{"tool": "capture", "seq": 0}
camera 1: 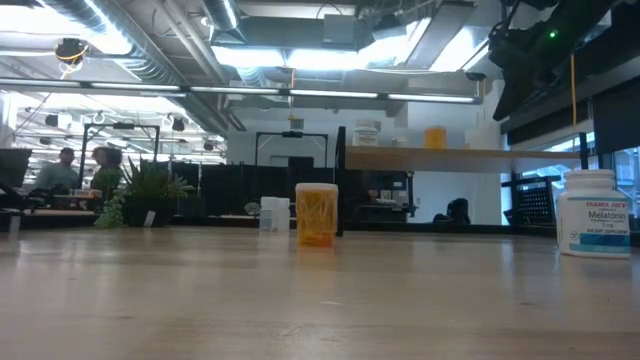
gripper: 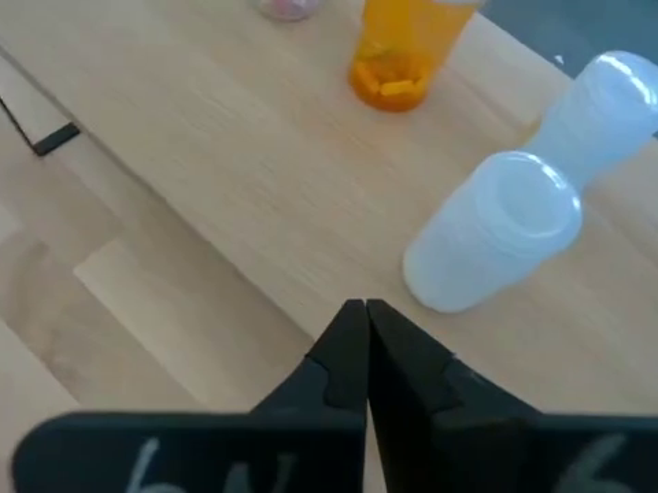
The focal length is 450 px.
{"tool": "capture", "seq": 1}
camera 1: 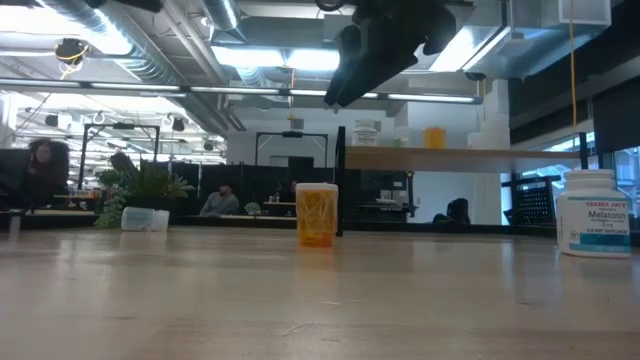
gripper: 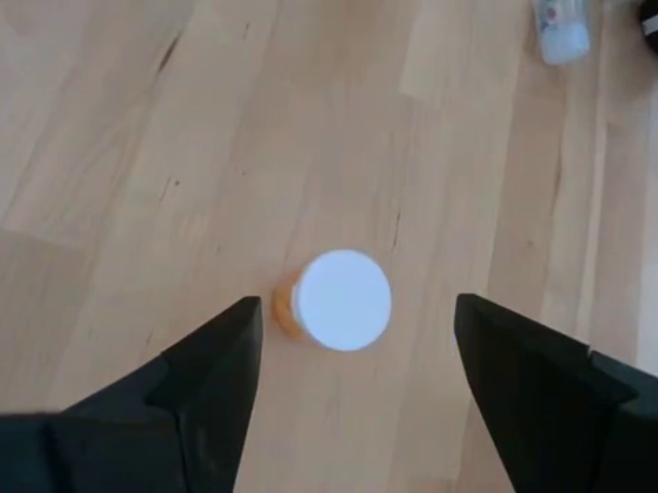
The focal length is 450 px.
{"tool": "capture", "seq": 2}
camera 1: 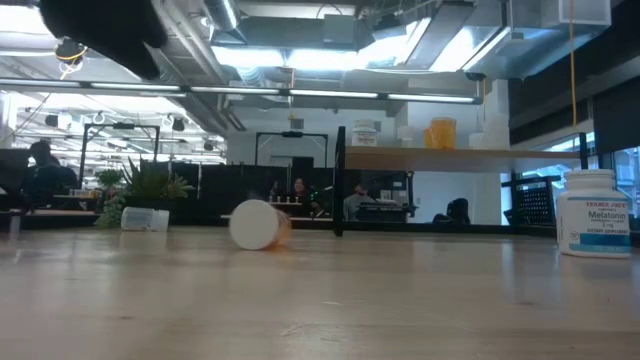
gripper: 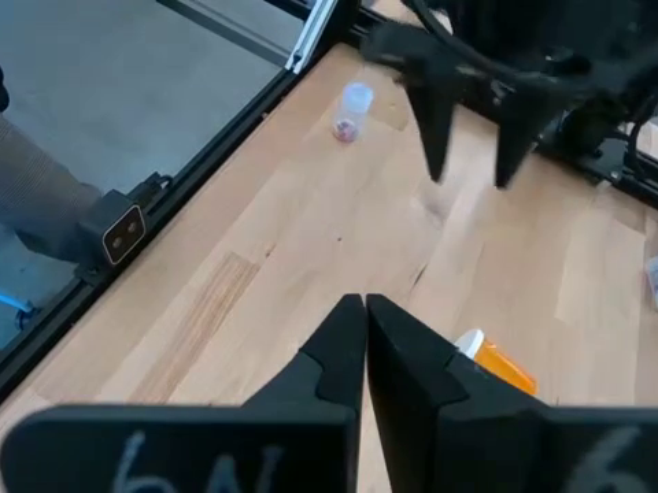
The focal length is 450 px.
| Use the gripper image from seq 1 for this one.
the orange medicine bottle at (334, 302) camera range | 0.20 metres |
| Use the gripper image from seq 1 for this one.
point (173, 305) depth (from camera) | 0.24 metres |
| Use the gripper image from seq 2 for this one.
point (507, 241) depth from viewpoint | 0.50 metres |
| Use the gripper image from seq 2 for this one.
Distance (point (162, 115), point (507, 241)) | 1.39 metres |
